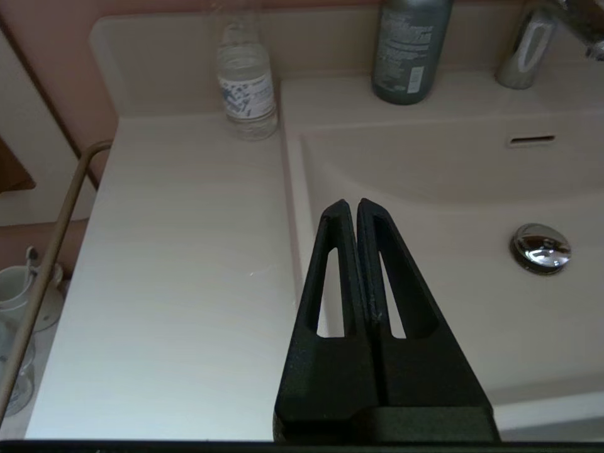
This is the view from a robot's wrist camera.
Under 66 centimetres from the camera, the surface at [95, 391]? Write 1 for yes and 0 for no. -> 1
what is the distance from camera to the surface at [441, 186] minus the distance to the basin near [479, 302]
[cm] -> It's 7.3 centimetres farther away.
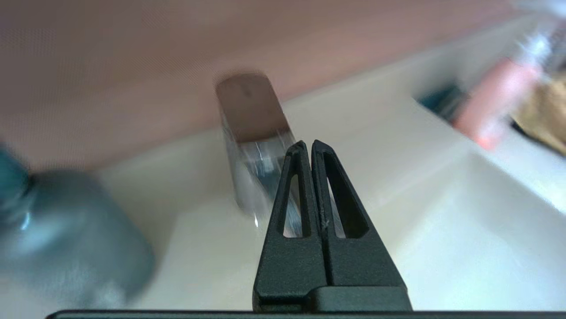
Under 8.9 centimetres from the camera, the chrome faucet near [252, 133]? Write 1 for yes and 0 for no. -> 0
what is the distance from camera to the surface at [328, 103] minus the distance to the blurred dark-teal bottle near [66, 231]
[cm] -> It's 20.4 centimetres farther away.
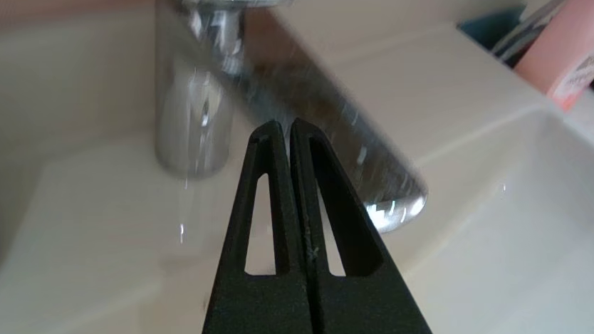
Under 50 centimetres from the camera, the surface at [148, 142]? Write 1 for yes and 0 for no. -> 1
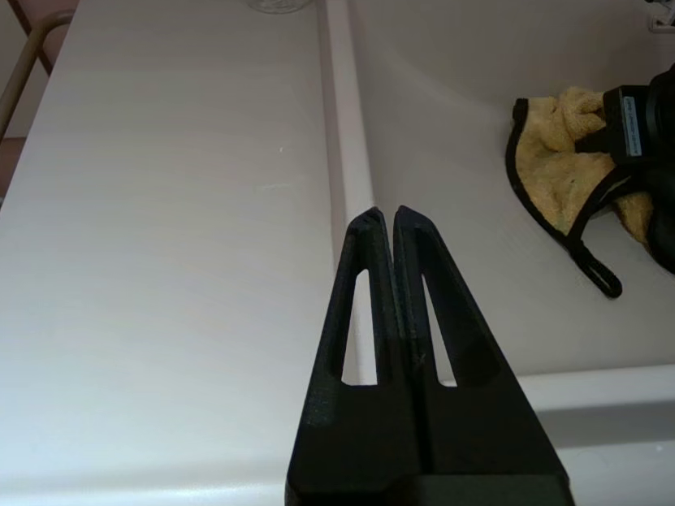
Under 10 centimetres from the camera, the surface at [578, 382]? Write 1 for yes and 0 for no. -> 0
